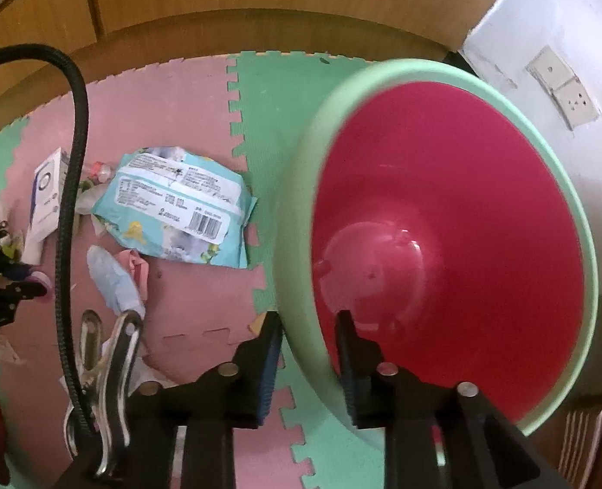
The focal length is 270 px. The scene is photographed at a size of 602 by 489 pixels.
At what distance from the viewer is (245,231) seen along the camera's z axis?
1.098ft

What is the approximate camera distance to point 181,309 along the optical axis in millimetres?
290

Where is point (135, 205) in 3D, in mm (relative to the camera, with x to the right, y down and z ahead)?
(-188, -46, 263)

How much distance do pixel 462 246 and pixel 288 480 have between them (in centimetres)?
33.9

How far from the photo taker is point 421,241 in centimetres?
19.4

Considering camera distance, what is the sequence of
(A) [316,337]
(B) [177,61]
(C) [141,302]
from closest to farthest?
(A) [316,337], (C) [141,302], (B) [177,61]

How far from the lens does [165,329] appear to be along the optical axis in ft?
0.914

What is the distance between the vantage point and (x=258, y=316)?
306 mm

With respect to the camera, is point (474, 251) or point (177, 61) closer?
point (474, 251)

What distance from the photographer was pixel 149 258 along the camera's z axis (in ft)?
0.976

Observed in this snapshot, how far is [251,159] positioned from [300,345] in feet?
1.054

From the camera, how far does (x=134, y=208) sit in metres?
0.263

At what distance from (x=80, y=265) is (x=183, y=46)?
1.376 ft

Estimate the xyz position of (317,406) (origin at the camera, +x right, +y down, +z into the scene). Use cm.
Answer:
(1.9, 19.7, 28.8)

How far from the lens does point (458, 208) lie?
0.175 m

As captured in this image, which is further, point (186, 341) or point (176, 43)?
point (176, 43)

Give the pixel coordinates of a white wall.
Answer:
(592,24)

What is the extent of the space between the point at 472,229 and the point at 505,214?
0.029 meters
